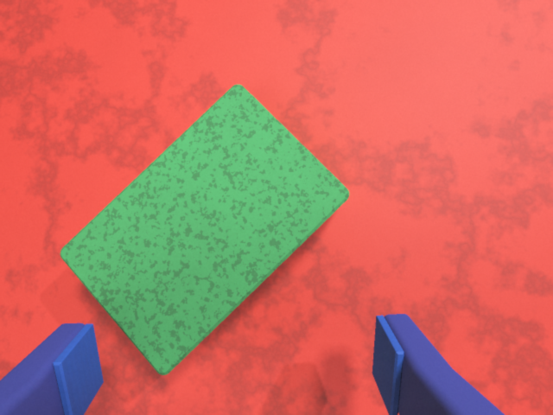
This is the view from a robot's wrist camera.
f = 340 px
From the sponge near <202, 227>, how far is the surface at <209, 175> in centimetres?
1.9 cm
Pick the farther one: the sponge near <202, 227> or the surface at <205, 12>.
the surface at <205, 12>
Depth of the surface at <312, 165> from the viewer in centimetres?
11.8 cm
What is the distance between the camera and the surface at <66, 191> in centimetres?
15.8 cm
Tell me the distance from the camera to the surface at <209, 175>. (Unit: centimetres)
12.1 cm
Looking at this photo, what's the depth of the surface at <156, 111> in centimetres?
15.9 cm
depth from camera for the surface at <325, 208>
(Unit: centimetres)
11.7 cm
Tell me the distance from the camera to the surface at <507, 30>. (Unit: centimetres)
15.2 cm
